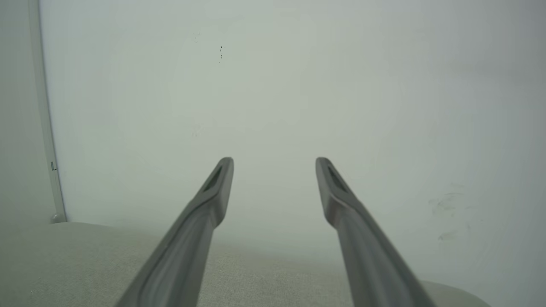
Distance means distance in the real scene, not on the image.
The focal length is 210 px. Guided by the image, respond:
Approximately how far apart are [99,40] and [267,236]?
85.7 centimetres

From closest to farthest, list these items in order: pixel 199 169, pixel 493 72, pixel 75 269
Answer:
pixel 75 269 < pixel 493 72 < pixel 199 169

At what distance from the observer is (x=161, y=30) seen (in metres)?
0.627

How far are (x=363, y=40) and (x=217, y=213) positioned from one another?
581 millimetres

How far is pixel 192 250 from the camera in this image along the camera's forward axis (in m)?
0.065

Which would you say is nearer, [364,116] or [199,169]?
[364,116]

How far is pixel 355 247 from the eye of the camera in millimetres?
65

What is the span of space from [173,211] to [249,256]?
395mm

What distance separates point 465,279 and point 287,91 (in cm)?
71.1

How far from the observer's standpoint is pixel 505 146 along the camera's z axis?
0.478 metres

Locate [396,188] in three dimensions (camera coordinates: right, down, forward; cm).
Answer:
(33.2, 9.9, 55.2)

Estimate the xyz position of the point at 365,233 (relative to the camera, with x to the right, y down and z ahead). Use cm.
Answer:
(3.0, 2.7, 6.7)

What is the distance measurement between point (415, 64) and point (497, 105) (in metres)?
0.216

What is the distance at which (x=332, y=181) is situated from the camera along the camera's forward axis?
8.9cm

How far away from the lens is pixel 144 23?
636 millimetres

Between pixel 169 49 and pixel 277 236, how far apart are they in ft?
2.172

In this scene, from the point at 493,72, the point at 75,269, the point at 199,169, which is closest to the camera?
the point at 75,269

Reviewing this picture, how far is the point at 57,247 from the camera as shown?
433mm

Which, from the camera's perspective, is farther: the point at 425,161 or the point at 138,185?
the point at 138,185

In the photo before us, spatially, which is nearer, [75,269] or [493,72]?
[75,269]

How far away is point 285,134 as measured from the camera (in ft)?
1.961

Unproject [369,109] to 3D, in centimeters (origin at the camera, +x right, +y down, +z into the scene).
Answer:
(25.2, -10.8, 53.7)

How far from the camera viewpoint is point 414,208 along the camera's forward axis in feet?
1.798
